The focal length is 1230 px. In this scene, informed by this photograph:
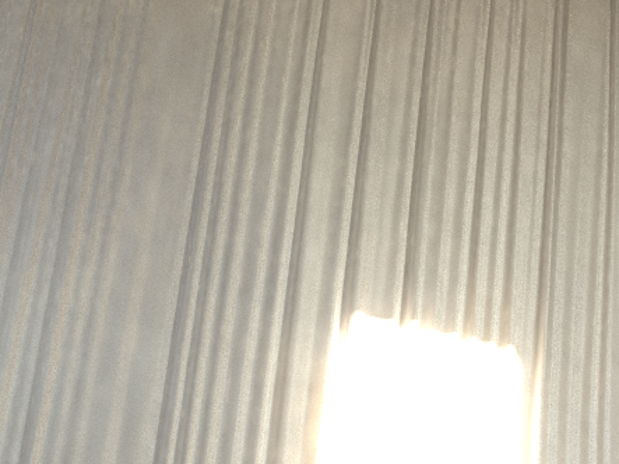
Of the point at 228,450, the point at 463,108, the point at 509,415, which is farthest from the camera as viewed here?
the point at 463,108

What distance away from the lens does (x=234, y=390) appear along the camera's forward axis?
1070 centimetres

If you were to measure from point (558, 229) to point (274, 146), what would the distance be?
9.87 ft

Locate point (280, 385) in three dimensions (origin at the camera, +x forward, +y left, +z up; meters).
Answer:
(10.94, 0.26, -1.36)

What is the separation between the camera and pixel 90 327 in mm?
10378

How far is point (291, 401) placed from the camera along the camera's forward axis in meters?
10.8

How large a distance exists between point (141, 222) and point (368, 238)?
218 centimetres

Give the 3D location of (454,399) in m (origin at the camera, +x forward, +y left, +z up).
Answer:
(11.58, -1.34, -1.56)

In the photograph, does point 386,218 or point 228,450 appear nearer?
point 228,450

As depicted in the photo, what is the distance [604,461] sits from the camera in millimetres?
11874

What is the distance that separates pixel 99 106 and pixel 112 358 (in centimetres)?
230

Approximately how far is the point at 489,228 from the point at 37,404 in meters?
4.80

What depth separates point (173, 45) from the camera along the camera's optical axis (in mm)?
11490

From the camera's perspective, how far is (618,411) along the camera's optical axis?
1215 centimetres

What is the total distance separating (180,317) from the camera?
1076cm

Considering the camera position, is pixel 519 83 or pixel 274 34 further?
pixel 519 83

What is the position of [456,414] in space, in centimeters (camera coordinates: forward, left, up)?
(1154, -135, -170)

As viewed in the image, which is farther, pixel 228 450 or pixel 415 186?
pixel 415 186

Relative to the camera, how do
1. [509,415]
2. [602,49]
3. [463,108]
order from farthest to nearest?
[602,49] > [463,108] > [509,415]

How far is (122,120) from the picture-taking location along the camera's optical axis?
36.4 ft

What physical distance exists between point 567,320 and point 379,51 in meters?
3.19

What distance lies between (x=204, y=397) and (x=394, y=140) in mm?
3239

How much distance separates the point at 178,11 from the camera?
1162cm
